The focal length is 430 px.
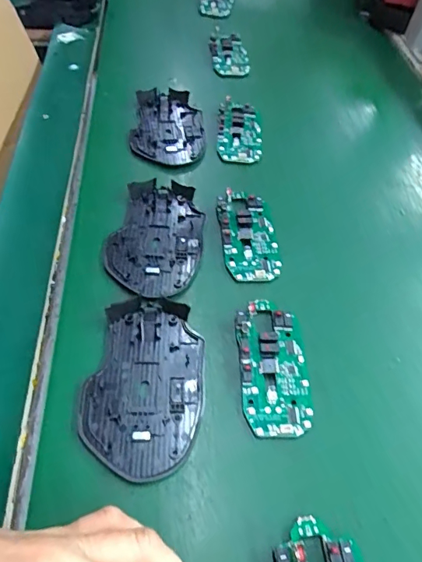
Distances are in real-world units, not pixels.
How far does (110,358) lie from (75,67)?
13.52 inches

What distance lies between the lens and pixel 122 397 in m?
0.274

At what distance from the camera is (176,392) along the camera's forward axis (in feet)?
0.920

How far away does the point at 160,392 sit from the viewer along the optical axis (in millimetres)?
279

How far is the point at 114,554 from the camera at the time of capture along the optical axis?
0.192 m

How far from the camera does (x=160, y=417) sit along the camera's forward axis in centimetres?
26.9

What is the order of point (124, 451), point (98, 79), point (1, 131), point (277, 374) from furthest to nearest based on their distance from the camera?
point (98, 79)
point (1, 131)
point (277, 374)
point (124, 451)

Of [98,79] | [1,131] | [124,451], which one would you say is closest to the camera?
[124,451]

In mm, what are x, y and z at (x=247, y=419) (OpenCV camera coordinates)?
(23, 87, 272)

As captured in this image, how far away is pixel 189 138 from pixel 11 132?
0.172 m

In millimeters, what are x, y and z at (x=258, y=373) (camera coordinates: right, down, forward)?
(32, 62, 289)

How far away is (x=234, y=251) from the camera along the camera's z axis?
351 mm

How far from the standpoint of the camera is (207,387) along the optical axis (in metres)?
0.286

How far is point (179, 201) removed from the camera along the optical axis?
1.242 ft

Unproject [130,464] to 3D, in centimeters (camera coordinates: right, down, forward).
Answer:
(-4.7, 10.6, 25.2)

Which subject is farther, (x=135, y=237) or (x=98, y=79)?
(x=98, y=79)

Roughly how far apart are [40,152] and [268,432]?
31.0 cm

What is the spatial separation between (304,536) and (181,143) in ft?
1.121

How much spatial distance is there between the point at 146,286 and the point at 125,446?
11.6 cm

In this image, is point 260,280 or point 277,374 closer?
point 277,374

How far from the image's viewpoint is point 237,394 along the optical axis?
0.284 metres

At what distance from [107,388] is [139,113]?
29.6cm

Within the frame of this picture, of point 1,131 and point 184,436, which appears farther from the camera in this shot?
point 1,131
